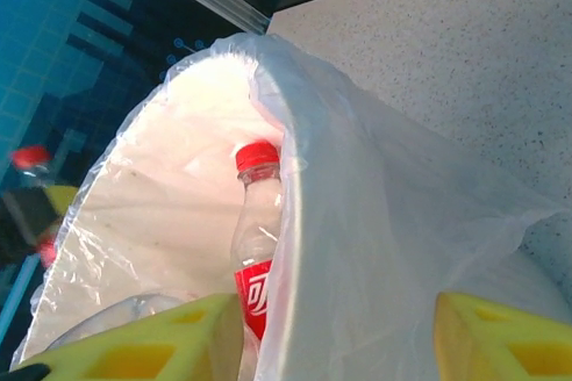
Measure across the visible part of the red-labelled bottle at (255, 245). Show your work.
Real span ≈ 12.4 cm
Edges: (251, 330), (261, 140)
Span in the image = √((261 - 251)² + (330 - 140)²) = 190 px
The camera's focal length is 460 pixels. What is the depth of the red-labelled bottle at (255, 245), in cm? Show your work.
Depth = focal length · real span / span in the image = 460 · 12.4 / 190 = 30.0 cm
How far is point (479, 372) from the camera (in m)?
0.067
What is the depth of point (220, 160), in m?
0.333
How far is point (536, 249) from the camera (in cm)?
38.1
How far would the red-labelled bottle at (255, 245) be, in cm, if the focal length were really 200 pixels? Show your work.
Depth = focal length · real span / span in the image = 200 · 12.4 / 190 = 13.1 cm
